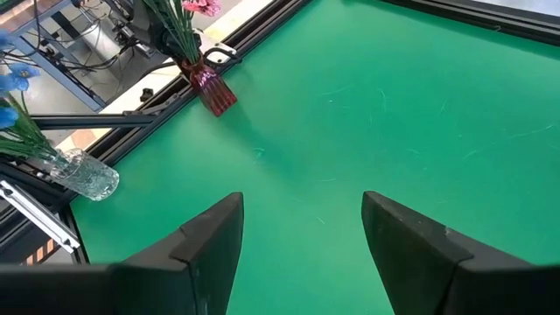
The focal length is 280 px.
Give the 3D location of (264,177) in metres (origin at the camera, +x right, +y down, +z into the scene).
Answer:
(-0.022, 0.034, 0.439)

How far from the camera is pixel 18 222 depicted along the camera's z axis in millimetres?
518

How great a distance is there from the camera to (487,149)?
35.7 cm

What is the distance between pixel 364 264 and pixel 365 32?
422mm

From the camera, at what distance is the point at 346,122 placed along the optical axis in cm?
44.5

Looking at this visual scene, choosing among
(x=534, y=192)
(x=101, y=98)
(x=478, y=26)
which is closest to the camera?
(x=534, y=192)

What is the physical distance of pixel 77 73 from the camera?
1966mm

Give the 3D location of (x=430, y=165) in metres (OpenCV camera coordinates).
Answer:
(0.197, 0.014, 0.368)

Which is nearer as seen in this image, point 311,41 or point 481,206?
point 481,206

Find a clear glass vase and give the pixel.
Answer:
[86, 178]

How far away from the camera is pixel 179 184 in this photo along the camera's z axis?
0.48m

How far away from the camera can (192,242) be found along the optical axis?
66 millimetres

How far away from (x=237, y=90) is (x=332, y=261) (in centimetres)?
37.0

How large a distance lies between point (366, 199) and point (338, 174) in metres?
0.31

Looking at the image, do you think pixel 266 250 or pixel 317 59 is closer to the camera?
pixel 266 250

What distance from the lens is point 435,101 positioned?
1.365 ft

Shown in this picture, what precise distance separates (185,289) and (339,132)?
1.356 feet

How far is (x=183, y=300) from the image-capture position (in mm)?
44
